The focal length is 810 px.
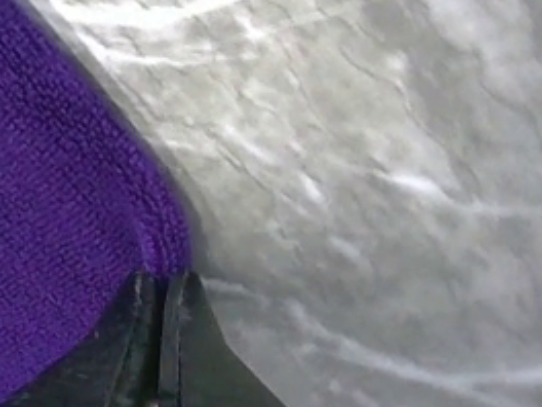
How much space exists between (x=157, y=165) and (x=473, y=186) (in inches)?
2.08

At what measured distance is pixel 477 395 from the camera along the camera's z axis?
0.492 feet

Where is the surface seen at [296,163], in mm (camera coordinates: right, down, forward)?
(4, -7, 136)

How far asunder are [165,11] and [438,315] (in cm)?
7.0

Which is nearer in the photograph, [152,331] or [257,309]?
[152,331]

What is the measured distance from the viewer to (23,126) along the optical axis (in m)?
0.140

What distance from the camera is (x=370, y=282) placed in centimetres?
14.4

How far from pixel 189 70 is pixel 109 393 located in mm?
62

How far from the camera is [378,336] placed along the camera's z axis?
0.486 ft

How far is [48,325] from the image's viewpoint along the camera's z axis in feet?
0.526

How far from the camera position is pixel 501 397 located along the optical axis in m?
0.149

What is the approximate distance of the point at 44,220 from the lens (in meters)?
0.149

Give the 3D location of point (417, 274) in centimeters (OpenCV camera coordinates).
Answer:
(2.5, 1.2, 14.1)

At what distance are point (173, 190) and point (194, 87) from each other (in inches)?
0.78

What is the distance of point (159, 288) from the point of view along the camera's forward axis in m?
0.135

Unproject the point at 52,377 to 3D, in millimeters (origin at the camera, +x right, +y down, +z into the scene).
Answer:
(-26, 20, 93)

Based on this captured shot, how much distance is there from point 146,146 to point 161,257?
0.82 inches

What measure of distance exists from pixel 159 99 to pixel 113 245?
1.20 inches

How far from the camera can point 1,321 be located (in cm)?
16.3
